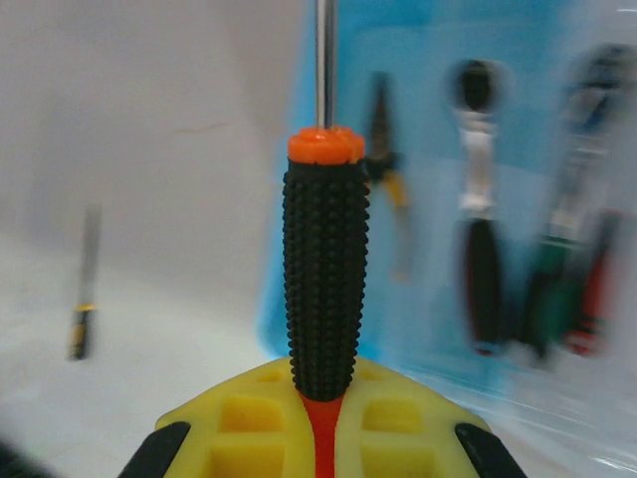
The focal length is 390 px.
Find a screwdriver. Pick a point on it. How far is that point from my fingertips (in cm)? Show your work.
Where the fingertips would meet: at (322, 378), depth ≈ 9.4 cm
Screwdriver: at (85, 311), depth ≈ 44.3 cm
Forward = object depth − fingertip depth = 44.3 − 9.4 = 34.9 cm
Right of the fingertips ≈ -26.6 cm
Down from the fingertips ≈ 4.9 cm
Straight-line distance = √(forward² + right² + down²) = √(34.9² + (-26.6)² + 4.9²) = 44.2 cm
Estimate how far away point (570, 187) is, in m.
0.179
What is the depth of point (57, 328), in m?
0.463
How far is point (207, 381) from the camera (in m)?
0.367
